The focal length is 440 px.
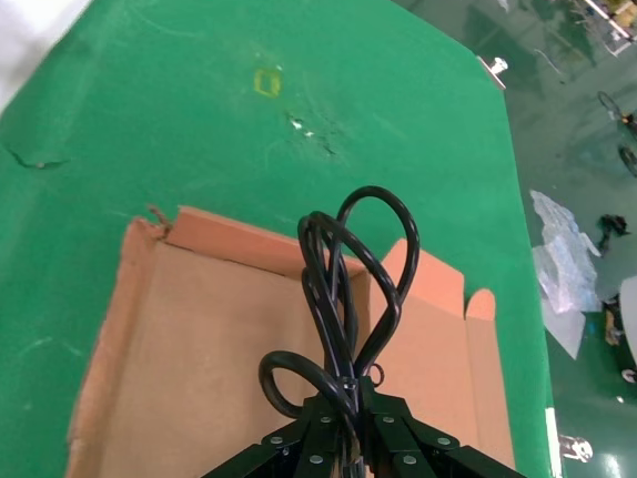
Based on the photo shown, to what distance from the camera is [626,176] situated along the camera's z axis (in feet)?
9.265

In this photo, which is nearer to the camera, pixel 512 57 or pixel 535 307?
pixel 535 307

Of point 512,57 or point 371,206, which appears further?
point 512,57

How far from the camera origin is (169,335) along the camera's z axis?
0.342 meters

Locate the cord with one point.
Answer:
[336,258]

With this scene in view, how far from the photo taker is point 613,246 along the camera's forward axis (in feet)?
7.652

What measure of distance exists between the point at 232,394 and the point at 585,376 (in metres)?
1.926

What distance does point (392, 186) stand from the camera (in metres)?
0.539

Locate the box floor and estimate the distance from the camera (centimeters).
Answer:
[186, 343], 34.7 centimeters

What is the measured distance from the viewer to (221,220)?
1.133 ft

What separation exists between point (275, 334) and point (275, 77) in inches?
12.00

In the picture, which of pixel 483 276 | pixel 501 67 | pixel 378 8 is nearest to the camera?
pixel 483 276

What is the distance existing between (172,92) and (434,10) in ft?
8.061

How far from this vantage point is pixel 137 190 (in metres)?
0.377

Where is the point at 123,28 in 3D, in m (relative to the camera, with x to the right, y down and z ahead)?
(-0.196, -0.212, 0.432)

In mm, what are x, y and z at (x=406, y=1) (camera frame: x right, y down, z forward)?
(480, -1293, 2332)

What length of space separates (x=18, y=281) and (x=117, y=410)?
115 mm

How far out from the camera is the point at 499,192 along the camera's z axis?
65.3cm

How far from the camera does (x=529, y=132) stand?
2.415 m
